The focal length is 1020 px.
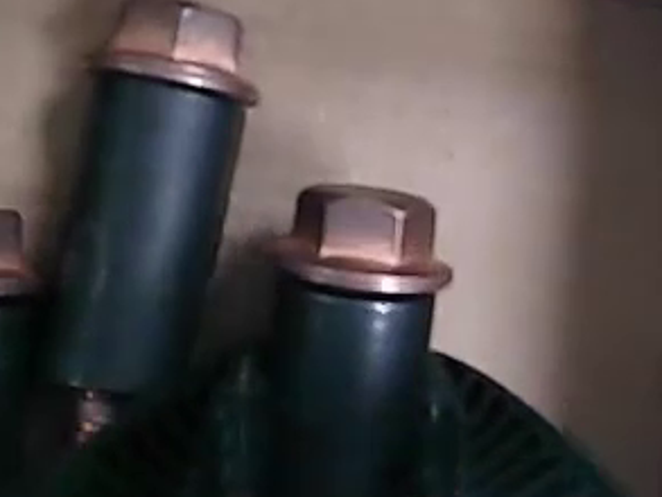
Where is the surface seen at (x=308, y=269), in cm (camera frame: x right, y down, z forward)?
(-0.2, 0.2, 10.2)

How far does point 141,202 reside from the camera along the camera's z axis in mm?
102

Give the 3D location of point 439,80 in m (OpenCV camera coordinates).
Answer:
(0.013, -0.021, 0.124)

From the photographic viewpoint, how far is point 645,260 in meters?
0.128

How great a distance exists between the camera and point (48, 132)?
0.117 m

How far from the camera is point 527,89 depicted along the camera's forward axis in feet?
0.411

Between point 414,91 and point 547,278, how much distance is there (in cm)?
2.9

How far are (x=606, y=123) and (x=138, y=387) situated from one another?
0.066 metres

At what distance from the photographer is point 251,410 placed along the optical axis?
10.8 centimetres

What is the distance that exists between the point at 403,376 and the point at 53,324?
0.036 metres

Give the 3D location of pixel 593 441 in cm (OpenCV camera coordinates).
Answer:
(3.3, 2.4, 12.7)

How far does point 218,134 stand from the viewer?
10.6 cm

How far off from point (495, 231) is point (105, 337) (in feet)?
0.162

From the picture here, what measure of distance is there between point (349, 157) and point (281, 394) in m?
0.031

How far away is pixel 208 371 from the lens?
0.364 ft

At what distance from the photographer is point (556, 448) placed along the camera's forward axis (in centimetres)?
10.6

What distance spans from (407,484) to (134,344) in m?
0.033

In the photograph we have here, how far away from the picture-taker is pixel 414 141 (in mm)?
123
